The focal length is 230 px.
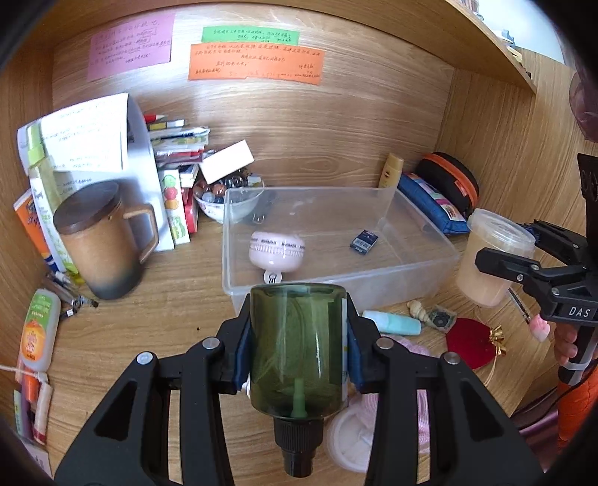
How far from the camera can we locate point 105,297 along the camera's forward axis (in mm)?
193

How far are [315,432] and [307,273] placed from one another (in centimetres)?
22.0

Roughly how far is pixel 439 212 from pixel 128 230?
46.3 centimetres

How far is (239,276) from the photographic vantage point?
0.879 ft

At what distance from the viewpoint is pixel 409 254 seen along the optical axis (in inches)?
12.55

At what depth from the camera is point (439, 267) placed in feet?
0.729

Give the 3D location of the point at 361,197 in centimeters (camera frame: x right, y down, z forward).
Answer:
(9.2, -6.7, 33.2)

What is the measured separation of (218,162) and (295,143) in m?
0.151

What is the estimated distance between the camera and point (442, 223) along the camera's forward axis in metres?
0.344

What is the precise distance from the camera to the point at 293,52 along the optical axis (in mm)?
266

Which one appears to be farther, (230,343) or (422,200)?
(422,200)

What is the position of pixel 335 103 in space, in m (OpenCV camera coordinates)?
(0.062, -0.243, 0.347)

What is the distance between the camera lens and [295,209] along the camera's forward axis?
32.0cm

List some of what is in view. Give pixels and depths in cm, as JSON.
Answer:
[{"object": "green bottle", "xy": [297, 348], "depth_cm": 7.5}]

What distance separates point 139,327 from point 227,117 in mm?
316

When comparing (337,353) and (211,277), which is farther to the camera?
(211,277)

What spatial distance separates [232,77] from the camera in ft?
0.887
